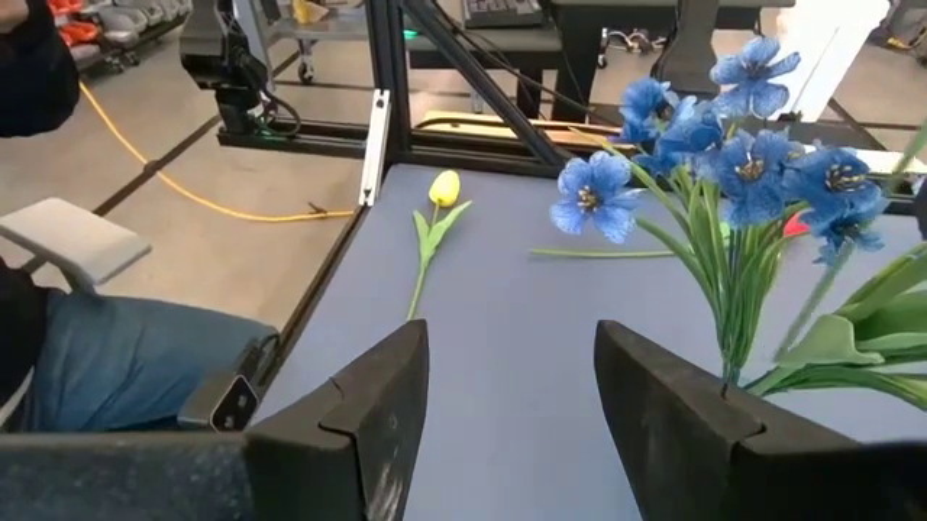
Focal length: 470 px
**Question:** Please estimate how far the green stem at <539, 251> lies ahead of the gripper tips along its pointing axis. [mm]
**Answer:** 412 mm along the approach axis.

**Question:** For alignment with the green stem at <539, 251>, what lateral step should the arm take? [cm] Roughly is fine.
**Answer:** 7 cm to the right.

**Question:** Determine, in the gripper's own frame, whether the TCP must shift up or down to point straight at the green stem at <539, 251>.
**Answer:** Go down.

